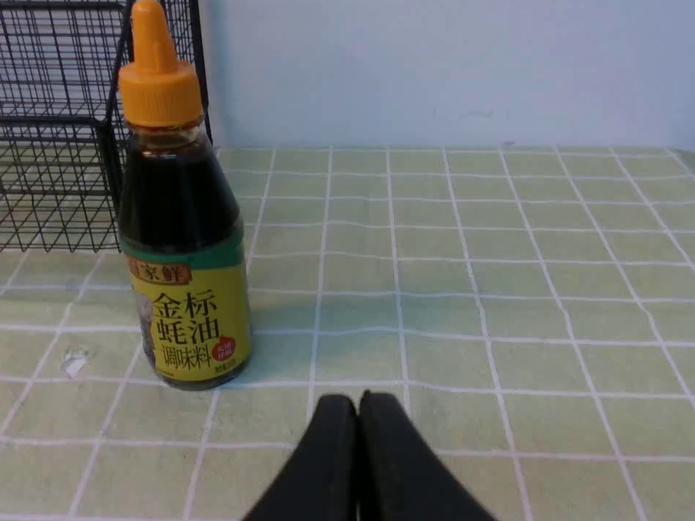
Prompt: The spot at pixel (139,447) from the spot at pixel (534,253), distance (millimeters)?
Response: 285 mm.

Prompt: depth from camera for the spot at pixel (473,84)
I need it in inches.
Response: 22.2 in.

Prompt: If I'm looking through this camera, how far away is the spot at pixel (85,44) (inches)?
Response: 21.2 in.

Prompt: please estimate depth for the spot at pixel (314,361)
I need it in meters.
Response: 0.362 m.

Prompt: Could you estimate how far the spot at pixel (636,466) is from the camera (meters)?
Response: 0.309 m.

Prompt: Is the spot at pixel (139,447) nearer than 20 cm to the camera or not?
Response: No.

